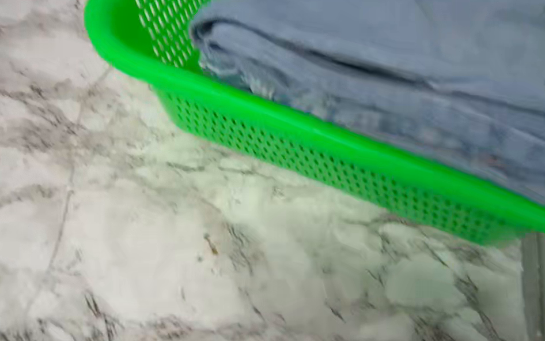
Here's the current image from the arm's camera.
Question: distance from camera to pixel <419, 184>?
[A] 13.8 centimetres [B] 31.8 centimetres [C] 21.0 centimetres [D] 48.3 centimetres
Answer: C

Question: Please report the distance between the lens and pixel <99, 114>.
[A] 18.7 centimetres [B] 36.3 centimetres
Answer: B

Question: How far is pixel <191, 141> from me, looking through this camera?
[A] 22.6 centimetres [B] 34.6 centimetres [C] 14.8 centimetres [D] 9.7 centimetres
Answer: B

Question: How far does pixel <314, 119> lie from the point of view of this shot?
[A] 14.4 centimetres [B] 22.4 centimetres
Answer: B

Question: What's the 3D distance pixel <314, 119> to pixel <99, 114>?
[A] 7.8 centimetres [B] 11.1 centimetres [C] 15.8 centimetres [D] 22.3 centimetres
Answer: D

